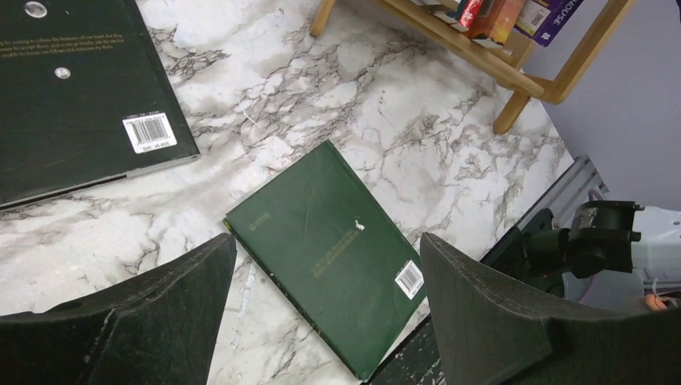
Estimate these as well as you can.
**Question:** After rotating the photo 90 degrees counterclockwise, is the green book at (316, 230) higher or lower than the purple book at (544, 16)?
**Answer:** lower

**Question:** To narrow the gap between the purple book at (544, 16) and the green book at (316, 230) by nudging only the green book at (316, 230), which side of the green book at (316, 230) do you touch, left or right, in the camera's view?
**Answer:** left

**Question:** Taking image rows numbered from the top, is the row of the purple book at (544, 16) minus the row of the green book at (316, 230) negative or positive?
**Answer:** negative

